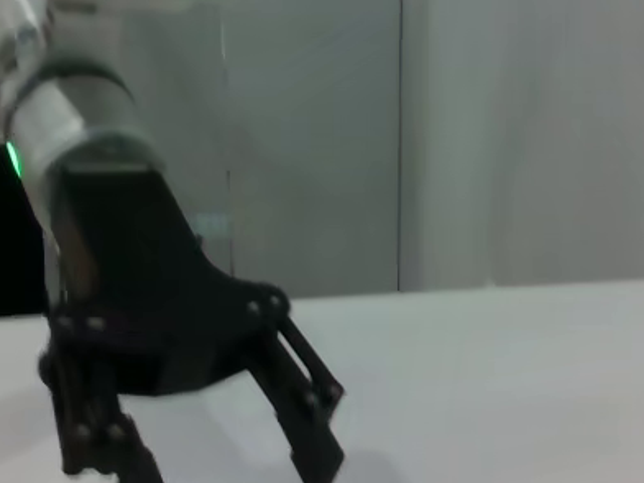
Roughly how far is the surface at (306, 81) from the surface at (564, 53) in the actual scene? Estimated: 0.68m.
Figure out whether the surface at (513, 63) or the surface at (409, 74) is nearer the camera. Should be the surface at (513, 63).
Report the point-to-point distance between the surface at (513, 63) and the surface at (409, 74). That's roughly 0.43m.
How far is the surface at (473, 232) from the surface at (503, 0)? I'd say 0.39m.
